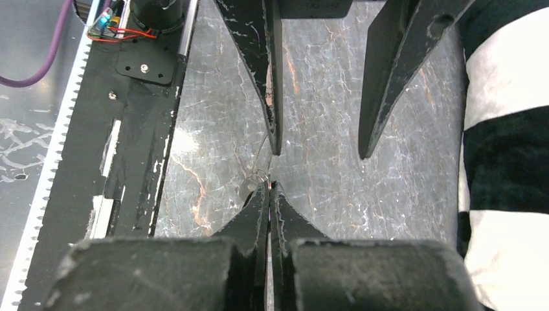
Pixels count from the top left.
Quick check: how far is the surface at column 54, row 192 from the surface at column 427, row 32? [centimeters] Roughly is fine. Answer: 38
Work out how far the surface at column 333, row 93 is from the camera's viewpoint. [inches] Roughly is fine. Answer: 18
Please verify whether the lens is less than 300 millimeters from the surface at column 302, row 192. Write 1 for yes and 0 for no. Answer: 0
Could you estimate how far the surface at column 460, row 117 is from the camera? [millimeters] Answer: 529
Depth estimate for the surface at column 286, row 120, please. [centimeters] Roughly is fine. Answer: 42
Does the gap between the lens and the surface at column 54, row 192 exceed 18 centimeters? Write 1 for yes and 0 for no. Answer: 1
